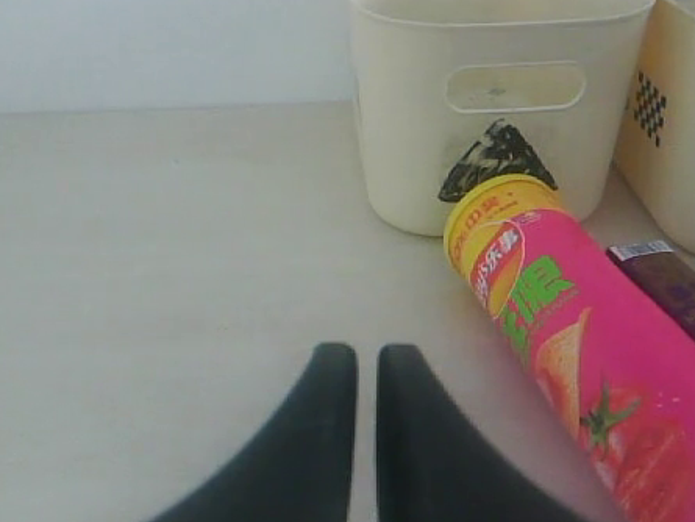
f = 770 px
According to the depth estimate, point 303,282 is 458 mm from the camera.
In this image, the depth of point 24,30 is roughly 619 mm.
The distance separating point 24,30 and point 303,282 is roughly 343 mm.
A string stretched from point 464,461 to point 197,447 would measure 298 mm.
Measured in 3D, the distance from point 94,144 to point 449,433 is 581 mm.
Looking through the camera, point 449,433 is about 86 mm away.
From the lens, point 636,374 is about 302 mm away.
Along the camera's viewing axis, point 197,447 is 359 mm out.
